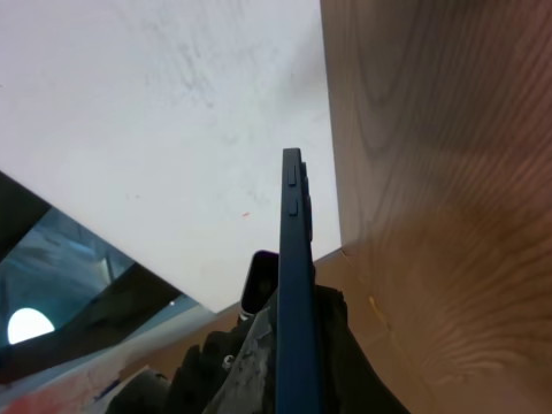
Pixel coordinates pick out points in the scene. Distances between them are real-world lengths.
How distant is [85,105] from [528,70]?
354 millimetres

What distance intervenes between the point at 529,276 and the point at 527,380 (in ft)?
0.464

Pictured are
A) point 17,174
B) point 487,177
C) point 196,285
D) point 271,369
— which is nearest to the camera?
point 271,369

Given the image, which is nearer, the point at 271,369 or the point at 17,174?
the point at 271,369

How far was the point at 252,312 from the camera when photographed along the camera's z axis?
22.1cm

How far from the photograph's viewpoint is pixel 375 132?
386mm

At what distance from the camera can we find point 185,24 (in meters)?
0.333

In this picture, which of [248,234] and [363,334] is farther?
[363,334]

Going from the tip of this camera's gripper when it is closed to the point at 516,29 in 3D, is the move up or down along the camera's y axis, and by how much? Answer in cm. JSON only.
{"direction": "up", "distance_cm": 11.9}

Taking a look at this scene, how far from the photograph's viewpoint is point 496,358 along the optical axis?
0.371 meters

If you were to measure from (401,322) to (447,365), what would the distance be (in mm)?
150

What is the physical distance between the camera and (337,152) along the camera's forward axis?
0.555m

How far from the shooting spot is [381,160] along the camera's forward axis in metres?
0.409

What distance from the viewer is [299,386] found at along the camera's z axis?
0.062 meters

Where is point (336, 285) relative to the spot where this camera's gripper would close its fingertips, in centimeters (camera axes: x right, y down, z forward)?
(14.4, 15.5, 80.3)

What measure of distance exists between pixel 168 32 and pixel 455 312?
41.5 cm

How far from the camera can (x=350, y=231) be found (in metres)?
0.737

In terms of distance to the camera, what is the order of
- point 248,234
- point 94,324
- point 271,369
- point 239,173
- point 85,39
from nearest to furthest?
point 271,369
point 85,39
point 239,173
point 248,234
point 94,324

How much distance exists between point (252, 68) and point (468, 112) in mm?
237

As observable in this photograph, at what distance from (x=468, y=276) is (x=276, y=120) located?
283 mm

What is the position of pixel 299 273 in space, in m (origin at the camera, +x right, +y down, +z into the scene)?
(0.006, 0.016, 0.090)

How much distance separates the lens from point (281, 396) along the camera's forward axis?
0.200ft

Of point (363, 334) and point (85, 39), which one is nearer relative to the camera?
point (85, 39)

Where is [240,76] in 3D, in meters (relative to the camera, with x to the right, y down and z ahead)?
(-0.037, -0.140, 0.400)

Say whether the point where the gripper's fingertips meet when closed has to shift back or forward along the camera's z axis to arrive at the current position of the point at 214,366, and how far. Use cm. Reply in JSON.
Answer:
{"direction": "forward", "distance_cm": 8.9}

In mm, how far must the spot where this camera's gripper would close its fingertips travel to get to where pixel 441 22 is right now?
213

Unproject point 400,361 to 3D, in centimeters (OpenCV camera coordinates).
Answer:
(26.9, 33.3, 79.4)
